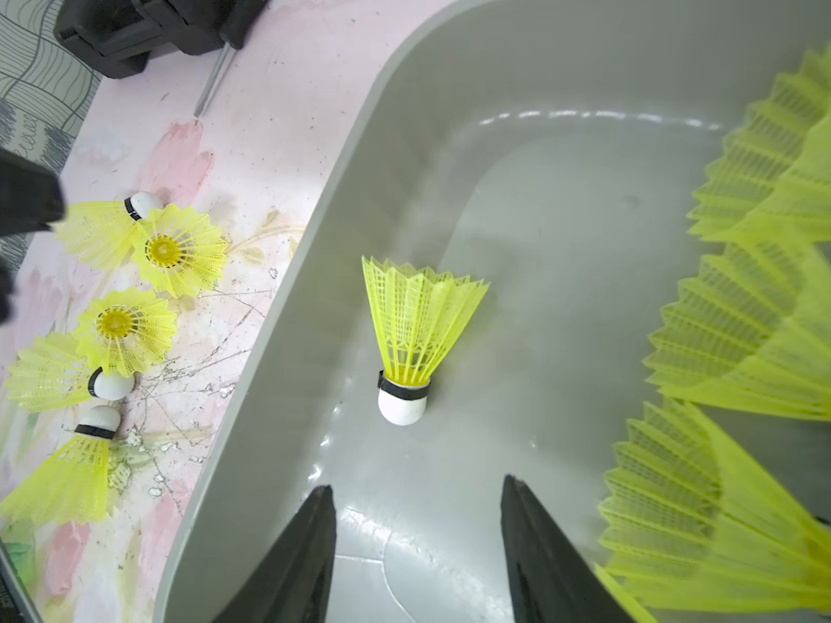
- To close the horizontal gap between the neon-yellow shuttlecock located at x=178, y=256 and the gripper by moving only the neon-yellow shuttlecock located at x=178, y=256, should it be shifted right or left?
= right
- Answer true or false: in the wrist camera view, the gripper is to the right of the near-end shuttlecock located at x=126, y=327.
= true
